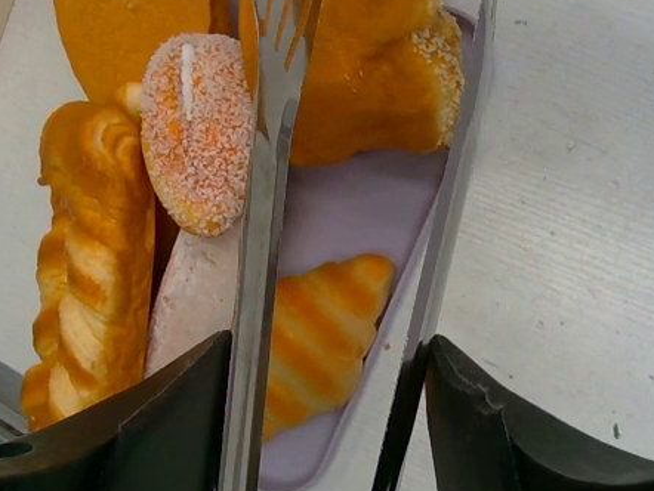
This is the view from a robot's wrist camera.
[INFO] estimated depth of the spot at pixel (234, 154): 26.5 cm.
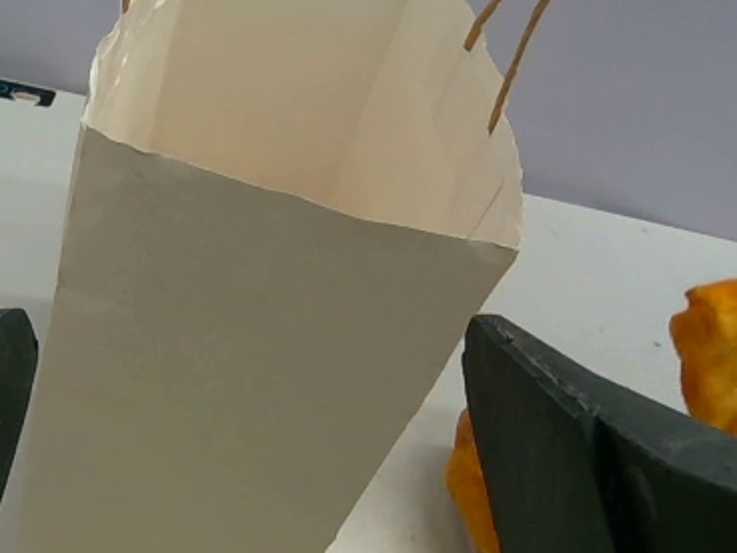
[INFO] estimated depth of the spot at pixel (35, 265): 57.5 cm.
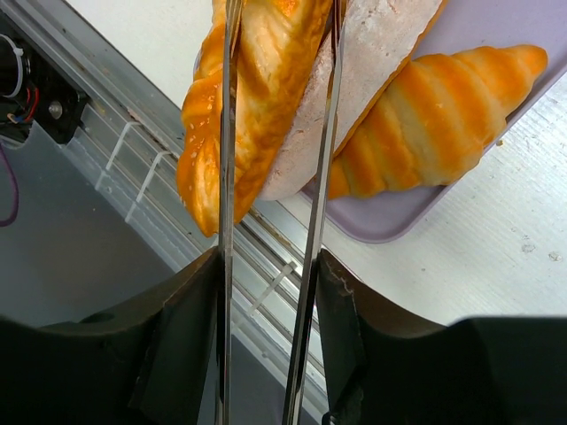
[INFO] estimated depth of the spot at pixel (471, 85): 19.1 cm.
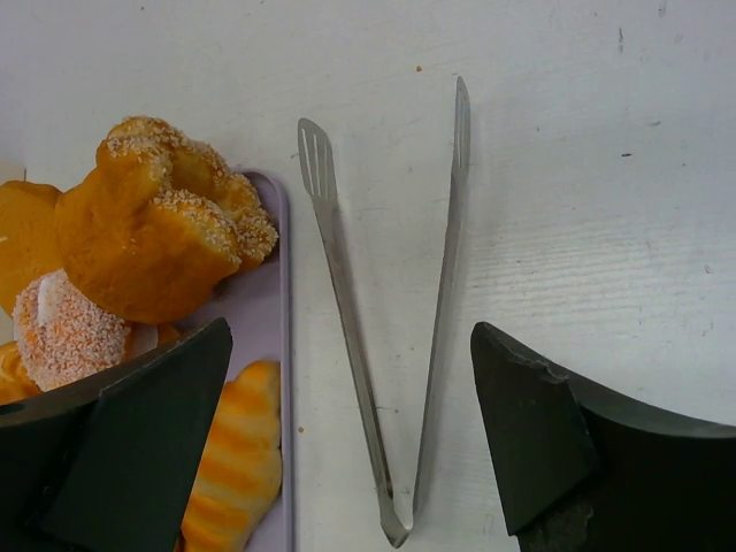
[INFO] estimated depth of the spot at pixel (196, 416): 12.2 cm.
